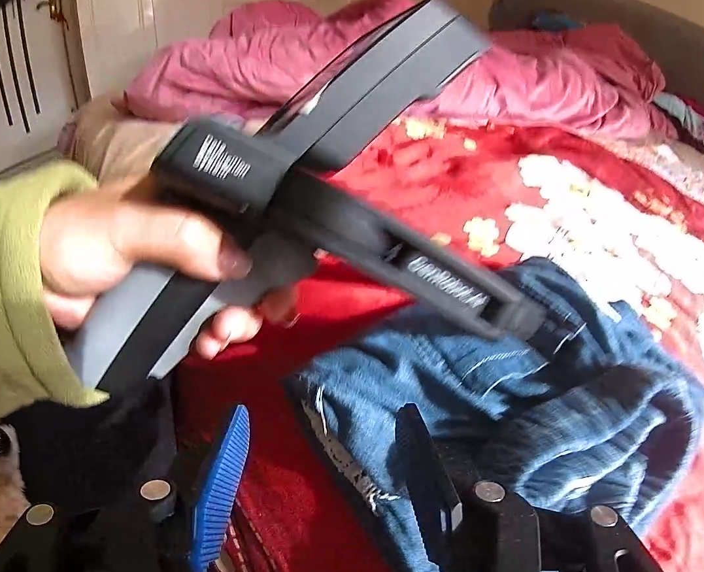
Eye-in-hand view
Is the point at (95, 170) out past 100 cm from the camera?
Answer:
no
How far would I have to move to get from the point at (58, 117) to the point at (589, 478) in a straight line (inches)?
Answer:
approximately 122.3 in
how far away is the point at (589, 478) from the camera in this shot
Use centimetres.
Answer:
approximately 14.4 cm
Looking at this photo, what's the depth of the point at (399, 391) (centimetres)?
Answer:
approximately 19.9 cm
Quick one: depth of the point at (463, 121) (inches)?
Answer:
approximately 24.8 in
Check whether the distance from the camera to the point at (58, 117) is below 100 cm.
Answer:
no
